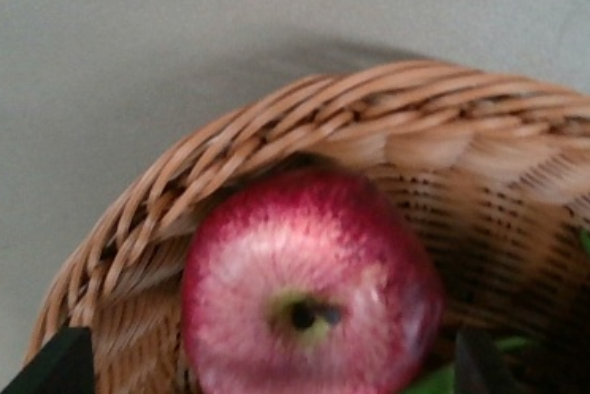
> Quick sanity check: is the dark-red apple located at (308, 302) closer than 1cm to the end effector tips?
no
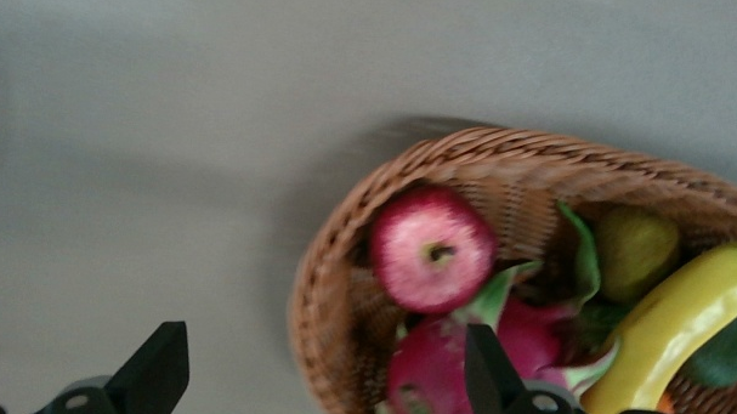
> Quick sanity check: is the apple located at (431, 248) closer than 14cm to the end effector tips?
yes
